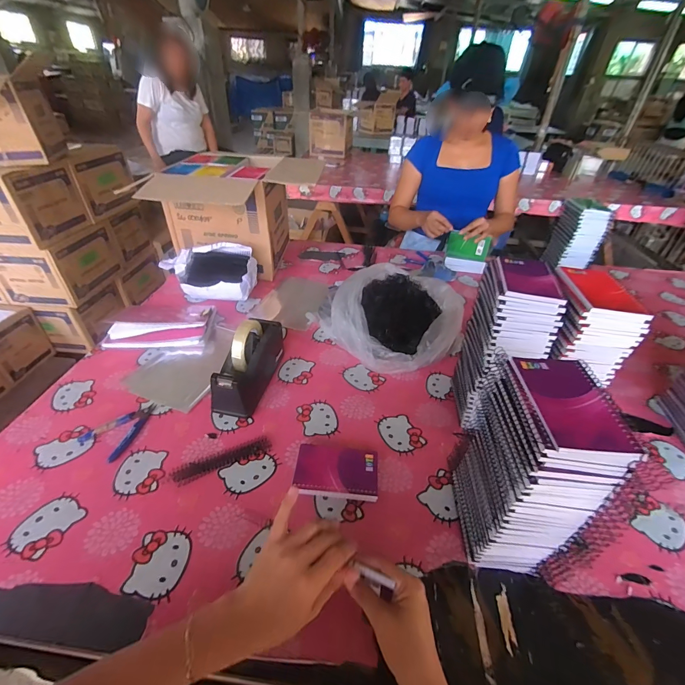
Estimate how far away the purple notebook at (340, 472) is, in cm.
55.4
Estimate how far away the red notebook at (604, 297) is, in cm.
51.1
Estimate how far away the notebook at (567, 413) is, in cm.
36.4
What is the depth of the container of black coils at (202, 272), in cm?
95.0
